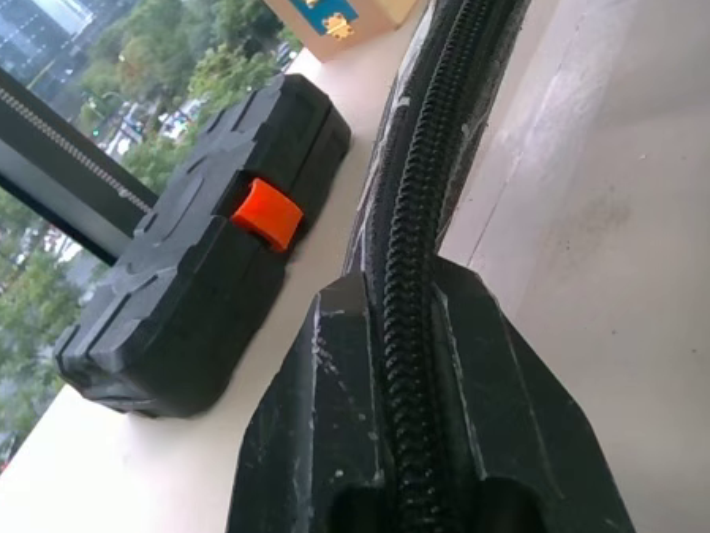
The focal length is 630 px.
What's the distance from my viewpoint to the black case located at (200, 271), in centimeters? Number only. 29.3
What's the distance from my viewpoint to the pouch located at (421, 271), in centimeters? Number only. 7.7
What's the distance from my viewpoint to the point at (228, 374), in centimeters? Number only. 30.0
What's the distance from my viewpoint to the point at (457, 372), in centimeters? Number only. 6.6
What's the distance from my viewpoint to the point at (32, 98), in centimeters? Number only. 58.8
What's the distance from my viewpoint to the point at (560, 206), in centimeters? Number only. 23.0
